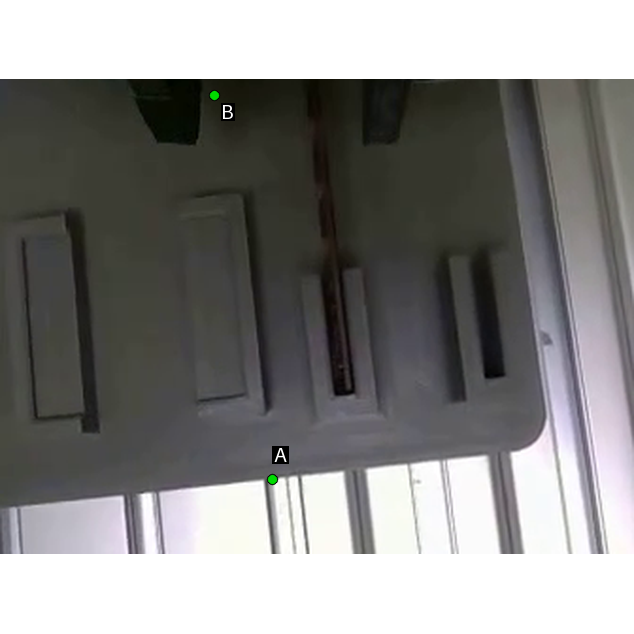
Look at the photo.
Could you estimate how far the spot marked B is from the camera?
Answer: around 20.8 centimetres
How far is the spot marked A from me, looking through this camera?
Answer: around 20.2 centimetres
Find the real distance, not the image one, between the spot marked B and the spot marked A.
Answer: around 10.7 centimetres
